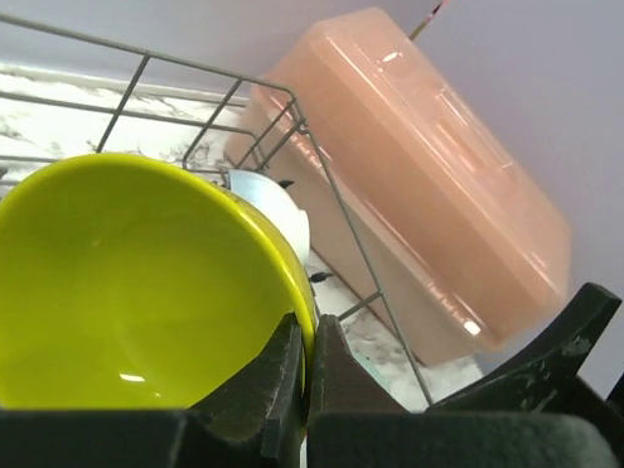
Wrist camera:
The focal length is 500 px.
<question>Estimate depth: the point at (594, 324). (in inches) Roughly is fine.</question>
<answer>10 in</answer>
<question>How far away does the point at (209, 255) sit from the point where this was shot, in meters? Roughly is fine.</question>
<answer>0.18 m</answer>
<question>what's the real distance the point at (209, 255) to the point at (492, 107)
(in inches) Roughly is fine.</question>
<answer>25 in</answer>
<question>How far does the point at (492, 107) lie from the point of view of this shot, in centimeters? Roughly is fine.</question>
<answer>71 cm</answer>
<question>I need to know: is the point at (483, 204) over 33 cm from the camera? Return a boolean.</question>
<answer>true</answer>
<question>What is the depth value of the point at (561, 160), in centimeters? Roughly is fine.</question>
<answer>66 cm</answer>
